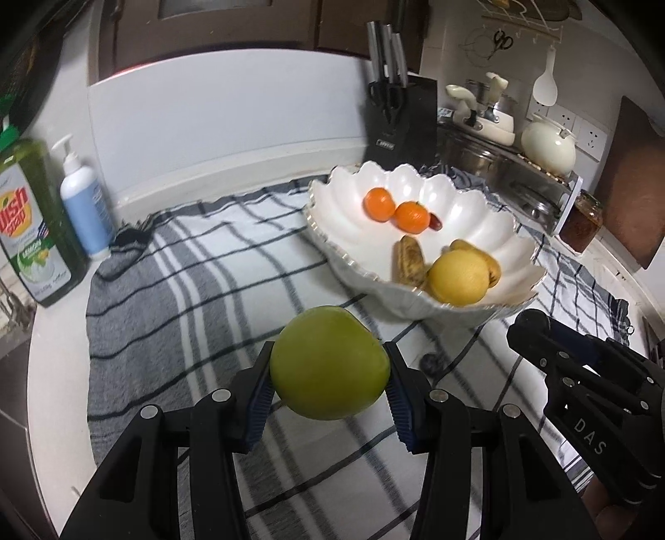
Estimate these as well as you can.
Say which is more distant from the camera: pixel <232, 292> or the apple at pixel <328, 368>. Pixel <232, 292>
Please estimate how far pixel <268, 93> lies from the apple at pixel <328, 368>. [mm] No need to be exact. 435 millimetres
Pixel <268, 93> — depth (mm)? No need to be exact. 332 millimetres
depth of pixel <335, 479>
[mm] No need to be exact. 134 millimetres
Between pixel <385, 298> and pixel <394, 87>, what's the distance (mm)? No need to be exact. 389 millimetres
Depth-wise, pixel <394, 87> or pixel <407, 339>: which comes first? Pixel <407, 339>
